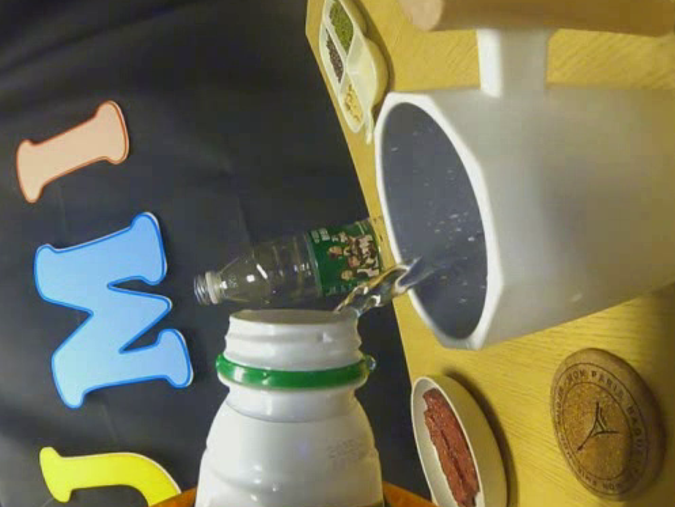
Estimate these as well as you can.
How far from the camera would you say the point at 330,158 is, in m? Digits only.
0.810
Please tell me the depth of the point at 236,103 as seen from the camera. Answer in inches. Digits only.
32.3
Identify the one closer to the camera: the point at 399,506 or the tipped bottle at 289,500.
tipped bottle at 289,500
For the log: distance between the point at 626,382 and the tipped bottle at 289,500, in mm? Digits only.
157
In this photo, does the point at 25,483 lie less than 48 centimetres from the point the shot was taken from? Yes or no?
no
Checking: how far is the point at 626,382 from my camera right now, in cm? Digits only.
15.8
